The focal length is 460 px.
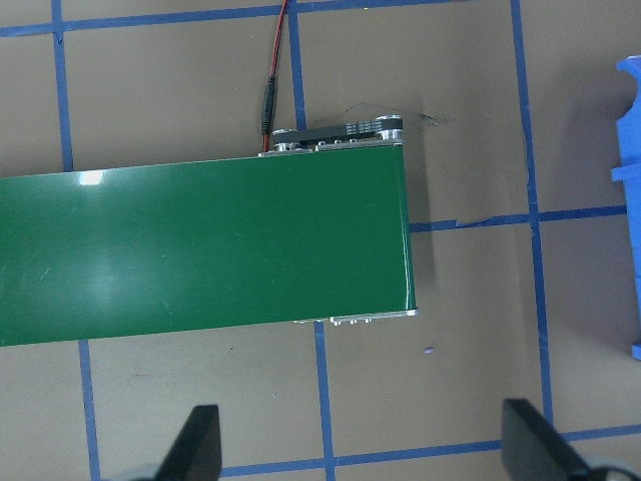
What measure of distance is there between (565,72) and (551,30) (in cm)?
4.7

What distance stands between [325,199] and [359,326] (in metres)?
0.15

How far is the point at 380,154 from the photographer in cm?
41.7

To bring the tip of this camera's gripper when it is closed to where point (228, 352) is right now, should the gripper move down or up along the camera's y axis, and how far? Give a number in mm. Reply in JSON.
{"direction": "down", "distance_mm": 59}

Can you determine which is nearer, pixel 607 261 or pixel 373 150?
pixel 373 150

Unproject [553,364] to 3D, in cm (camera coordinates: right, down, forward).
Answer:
(24.2, 13.5, 49.3)

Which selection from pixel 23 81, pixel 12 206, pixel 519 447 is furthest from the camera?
pixel 23 81

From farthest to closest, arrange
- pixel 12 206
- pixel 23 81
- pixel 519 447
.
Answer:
pixel 23 81
pixel 12 206
pixel 519 447

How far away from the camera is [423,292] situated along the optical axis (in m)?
0.49

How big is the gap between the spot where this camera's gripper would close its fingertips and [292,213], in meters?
0.27

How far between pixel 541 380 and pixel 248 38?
1.551ft

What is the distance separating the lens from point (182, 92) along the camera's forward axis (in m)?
0.48

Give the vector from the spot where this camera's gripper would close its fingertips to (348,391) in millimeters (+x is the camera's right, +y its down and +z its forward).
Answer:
(12, 101, 326)

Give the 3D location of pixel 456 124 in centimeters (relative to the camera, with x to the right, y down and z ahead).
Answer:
(13.6, -11.8, 48.6)

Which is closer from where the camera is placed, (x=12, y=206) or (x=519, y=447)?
(x=519, y=447)

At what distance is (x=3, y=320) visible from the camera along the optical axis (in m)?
0.40

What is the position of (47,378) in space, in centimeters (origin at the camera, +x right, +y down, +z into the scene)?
(-28.7, 14.5, 47.5)

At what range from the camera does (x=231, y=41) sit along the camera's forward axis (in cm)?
47.6

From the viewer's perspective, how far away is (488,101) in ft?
1.60

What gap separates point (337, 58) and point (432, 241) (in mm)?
214

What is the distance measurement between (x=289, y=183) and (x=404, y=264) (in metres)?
0.13

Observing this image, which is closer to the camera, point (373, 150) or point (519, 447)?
point (519, 447)

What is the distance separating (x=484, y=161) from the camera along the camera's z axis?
0.49 metres

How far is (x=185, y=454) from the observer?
0.376ft

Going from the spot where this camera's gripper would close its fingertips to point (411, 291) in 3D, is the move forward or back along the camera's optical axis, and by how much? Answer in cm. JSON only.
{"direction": "forward", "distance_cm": 26.0}

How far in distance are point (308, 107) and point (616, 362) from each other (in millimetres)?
426

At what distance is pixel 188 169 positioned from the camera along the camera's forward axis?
411mm
